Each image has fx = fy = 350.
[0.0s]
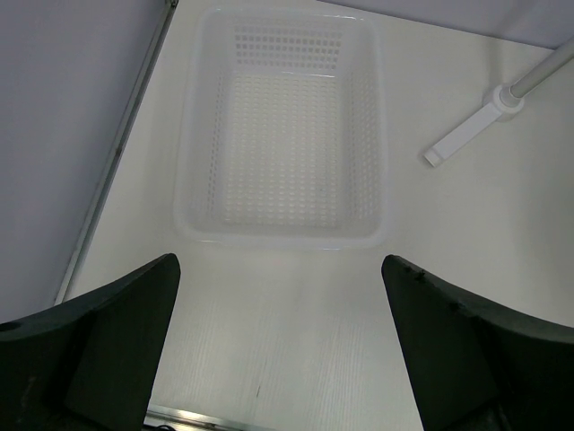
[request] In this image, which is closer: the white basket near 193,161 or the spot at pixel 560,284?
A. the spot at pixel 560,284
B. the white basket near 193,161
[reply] B
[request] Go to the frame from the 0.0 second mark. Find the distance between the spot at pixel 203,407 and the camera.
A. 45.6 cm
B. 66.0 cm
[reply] A
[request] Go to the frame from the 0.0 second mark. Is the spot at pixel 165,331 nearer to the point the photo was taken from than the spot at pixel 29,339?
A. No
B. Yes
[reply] A
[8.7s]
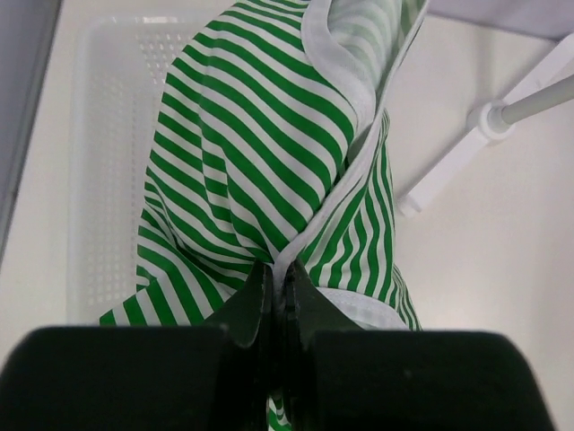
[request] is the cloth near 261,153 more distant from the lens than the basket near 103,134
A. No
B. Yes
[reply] A
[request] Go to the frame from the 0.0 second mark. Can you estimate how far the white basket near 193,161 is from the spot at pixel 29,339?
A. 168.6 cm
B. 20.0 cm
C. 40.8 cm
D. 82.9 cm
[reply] C
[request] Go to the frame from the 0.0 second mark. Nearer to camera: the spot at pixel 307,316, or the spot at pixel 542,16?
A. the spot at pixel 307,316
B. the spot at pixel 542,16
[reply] A
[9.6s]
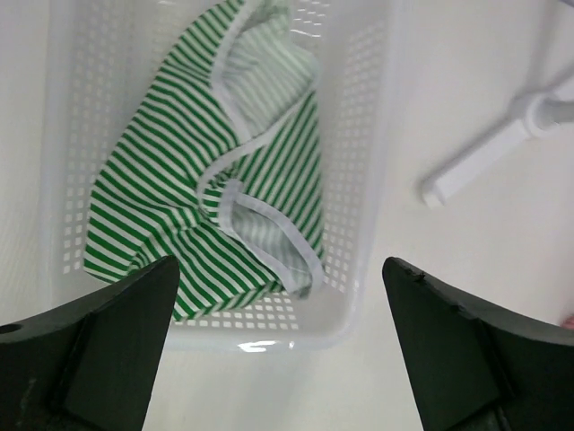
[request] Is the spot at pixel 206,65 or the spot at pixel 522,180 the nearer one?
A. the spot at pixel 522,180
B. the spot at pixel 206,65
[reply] B
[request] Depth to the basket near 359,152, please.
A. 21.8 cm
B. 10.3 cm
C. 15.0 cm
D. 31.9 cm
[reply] D
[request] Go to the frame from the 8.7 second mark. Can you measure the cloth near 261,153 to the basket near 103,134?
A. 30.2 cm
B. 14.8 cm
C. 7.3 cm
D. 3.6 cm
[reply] A
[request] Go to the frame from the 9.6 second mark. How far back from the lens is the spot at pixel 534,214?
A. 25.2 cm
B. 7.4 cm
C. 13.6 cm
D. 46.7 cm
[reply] D
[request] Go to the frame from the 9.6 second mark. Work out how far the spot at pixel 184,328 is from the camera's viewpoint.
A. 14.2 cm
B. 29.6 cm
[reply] B
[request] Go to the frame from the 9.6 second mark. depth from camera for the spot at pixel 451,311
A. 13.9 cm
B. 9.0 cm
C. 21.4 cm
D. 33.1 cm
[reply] B
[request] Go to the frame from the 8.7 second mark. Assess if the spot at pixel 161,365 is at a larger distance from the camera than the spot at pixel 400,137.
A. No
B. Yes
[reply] A
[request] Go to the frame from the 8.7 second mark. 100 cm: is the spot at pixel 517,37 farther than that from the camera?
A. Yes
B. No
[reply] B
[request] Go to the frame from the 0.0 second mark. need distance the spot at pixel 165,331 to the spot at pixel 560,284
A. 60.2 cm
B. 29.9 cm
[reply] A
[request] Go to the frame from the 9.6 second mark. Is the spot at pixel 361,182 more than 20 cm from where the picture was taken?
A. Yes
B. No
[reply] A
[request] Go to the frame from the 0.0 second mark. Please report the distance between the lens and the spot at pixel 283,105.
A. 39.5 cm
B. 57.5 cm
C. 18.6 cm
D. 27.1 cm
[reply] B
